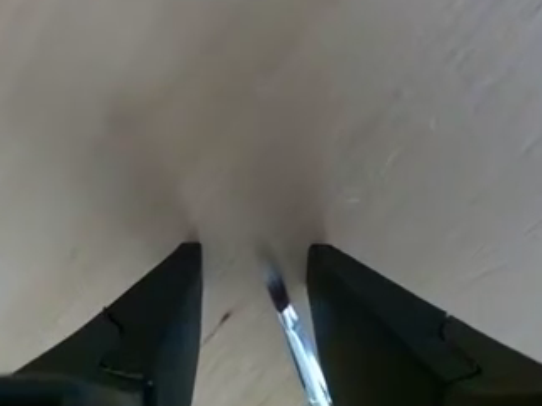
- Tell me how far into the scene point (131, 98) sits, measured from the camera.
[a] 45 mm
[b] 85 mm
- [b] 85 mm
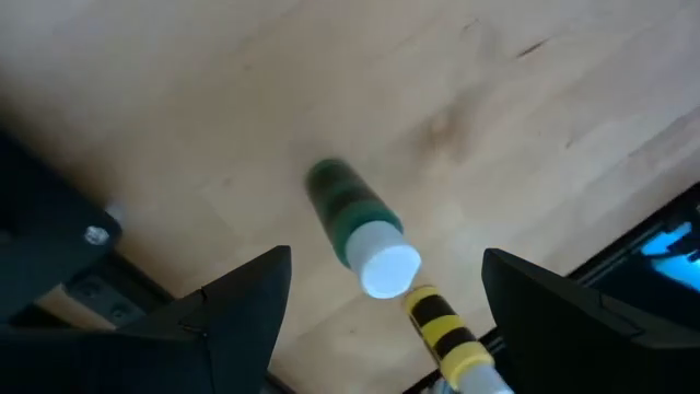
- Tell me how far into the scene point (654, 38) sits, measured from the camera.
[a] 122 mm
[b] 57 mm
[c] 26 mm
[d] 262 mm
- [d] 262 mm
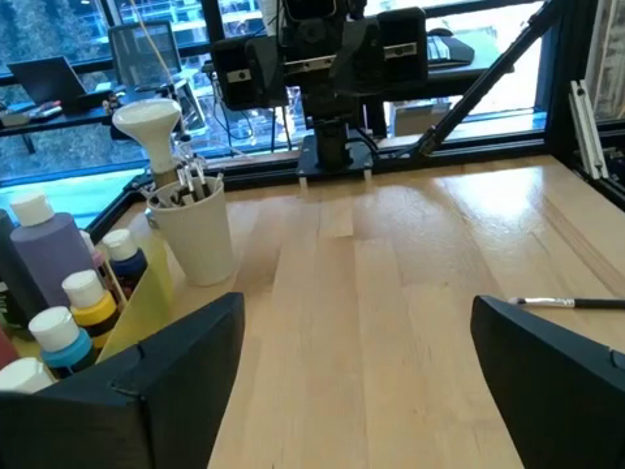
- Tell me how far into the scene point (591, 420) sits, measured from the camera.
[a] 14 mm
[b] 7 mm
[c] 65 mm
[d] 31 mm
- [c] 65 mm
